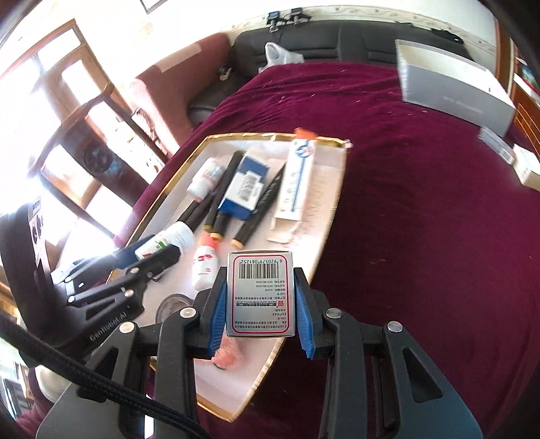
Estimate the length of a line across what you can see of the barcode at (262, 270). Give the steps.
Actual size ≈ 2.0 cm
Opposite edges: (239, 272), (278, 270)
Size in the image = √((278 − 239)² + (272 − 270)²) = 39 px
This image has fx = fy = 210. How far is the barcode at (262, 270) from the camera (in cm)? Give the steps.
Distance = focal length × actual size / size in the image = 210 × 2.0 / 39 = 10.8 cm
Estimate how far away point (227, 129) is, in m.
0.39
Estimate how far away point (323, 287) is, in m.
0.19
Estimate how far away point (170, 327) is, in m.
0.07
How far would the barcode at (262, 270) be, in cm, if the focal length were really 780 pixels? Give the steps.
Distance = focal length × actual size / size in the image = 780 × 2.0 / 39 = 40.0 cm
